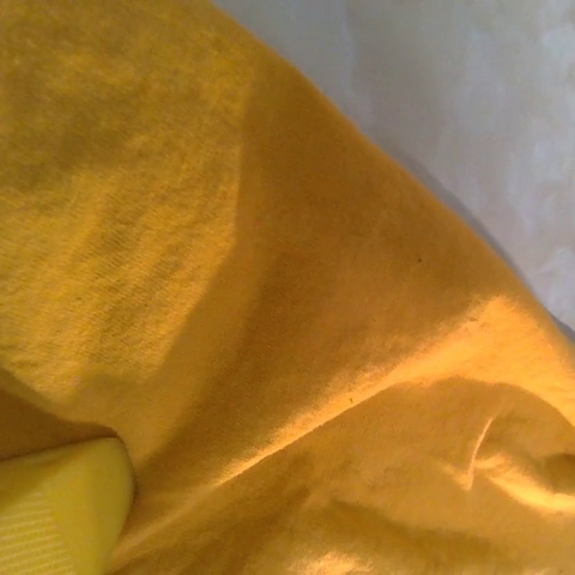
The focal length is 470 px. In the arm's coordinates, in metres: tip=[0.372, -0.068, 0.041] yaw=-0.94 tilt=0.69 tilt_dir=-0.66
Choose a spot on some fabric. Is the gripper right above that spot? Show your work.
Fabric: at (222, 286)
Going straight down, the gripper lands at: (311, 426)
Offset right in the picture: about -0.015 m
Offset up in the picture: about 0.033 m
Picture right, in the arm's axes = (cos(yaw), sin(yaw)) = (cos(-0.94), sin(-0.94)) = (0.590, -0.808)
Picture up, in the arm's axes = (-sin(yaw), cos(yaw)) = (0.808, 0.590)
Move = offset right * picture right + offset up * picture up = -0.015 * (0.590, -0.808) + 0.033 * (0.808, 0.590) = (0.018, 0.032) m
New position = tip + move = (0.372, -0.068) + (0.018, 0.032) = (0.390, -0.036) m
Distance to move = sqrt(0.018^2 + 0.032^2) = 0.037 m
Lined up (within 0.02 m)? 0.037 >= 0.02, so no
